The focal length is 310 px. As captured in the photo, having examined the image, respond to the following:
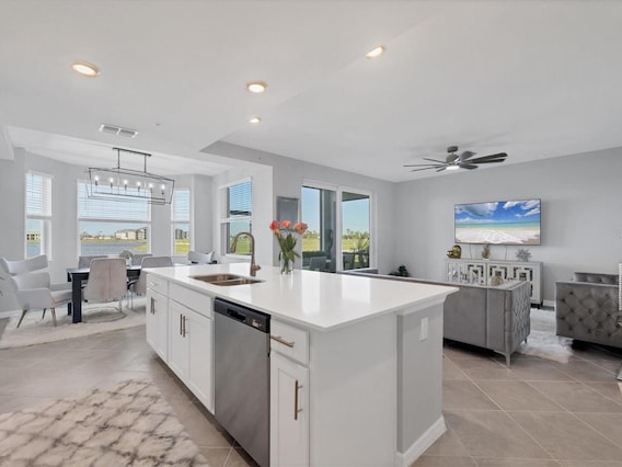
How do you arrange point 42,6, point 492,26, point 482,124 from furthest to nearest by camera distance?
point 482,124, point 492,26, point 42,6

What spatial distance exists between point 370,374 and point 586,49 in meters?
2.78

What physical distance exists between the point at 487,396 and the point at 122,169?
615cm

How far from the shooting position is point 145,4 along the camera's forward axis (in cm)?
160

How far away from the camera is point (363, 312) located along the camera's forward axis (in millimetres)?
1427

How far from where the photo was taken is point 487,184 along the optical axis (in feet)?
20.8

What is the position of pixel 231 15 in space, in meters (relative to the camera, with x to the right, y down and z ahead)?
(-0.44, -1.18, 1.69)

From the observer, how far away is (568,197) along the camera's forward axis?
17.9ft

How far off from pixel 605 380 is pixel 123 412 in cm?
387

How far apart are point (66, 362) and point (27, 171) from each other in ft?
12.6

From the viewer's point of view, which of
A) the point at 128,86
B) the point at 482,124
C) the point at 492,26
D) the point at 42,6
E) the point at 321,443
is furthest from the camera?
the point at 482,124

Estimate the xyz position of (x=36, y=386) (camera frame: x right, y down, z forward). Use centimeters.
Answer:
(-226, 126, 252)

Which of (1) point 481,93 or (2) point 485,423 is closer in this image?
(2) point 485,423

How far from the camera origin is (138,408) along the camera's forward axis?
7.21 feet

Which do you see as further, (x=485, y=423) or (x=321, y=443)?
(x=485, y=423)

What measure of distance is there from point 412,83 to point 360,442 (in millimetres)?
2738

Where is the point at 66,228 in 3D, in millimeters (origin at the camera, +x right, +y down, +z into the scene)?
(-4574, -91, 5726)

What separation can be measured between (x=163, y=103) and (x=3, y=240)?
390 cm

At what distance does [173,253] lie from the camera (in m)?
7.04

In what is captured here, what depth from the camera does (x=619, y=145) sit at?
488 cm

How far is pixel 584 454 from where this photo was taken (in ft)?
6.00

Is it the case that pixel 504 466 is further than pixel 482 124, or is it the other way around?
pixel 482 124

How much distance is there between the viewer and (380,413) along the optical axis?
61.8 inches
